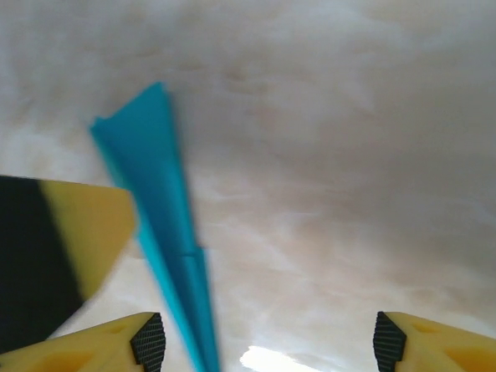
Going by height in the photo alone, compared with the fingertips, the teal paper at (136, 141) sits higher.
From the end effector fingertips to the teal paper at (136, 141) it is 0.156 metres.
